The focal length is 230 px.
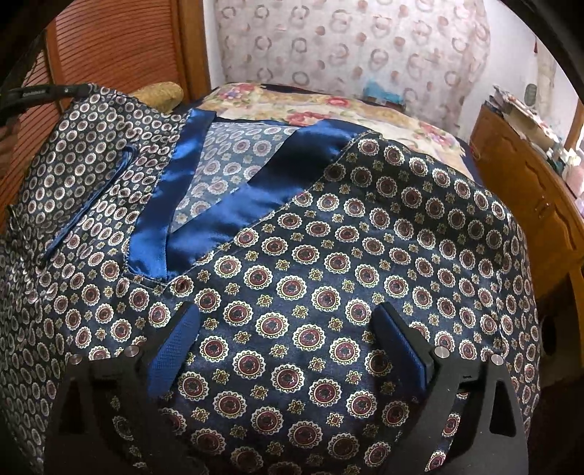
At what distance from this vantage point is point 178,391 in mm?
89

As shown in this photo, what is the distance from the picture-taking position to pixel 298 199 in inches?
6.66

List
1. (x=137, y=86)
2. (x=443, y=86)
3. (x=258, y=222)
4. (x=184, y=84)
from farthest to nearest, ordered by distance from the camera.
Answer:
(x=443, y=86) > (x=184, y=84) > (x=137, y=86) > (x=258, y=222)

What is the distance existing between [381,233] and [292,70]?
1.927m

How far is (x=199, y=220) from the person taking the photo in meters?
0.166

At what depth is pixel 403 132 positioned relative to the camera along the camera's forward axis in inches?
34.03

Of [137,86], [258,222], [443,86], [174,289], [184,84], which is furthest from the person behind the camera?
[443,86]

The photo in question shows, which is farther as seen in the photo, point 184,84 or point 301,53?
point 301,53

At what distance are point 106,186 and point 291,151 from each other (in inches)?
8.41

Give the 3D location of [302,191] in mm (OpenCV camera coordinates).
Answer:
(12, -39, 170)

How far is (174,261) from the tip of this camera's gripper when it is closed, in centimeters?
8.6

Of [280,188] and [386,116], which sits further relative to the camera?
[386,116]

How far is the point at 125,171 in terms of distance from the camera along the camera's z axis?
207 millimetres

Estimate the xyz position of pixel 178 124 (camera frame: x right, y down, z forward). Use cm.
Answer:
(-14.5, -15.8, 24.7)

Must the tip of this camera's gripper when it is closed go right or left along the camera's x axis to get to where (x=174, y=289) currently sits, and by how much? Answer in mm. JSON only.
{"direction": "left", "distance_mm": 75}

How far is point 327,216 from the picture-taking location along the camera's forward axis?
0.529 ft

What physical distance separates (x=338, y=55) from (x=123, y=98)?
1.746 metres

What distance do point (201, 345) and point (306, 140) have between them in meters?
0.158

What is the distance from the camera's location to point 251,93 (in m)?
1.050

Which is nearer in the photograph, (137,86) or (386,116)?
(137,86)

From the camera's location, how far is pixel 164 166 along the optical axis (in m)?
0.209

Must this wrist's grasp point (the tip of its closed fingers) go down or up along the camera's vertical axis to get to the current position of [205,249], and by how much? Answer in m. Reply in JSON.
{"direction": "up", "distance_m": 0.032}

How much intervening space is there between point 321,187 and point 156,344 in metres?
0.148

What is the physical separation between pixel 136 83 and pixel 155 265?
1054 millimetres

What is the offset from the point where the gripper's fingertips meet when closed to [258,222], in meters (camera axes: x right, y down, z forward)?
(-0.022, -0.051, 0.034)

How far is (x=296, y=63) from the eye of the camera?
140.0 cm

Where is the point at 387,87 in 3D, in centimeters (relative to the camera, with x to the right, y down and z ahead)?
(78.5, -120.7, 132.6)
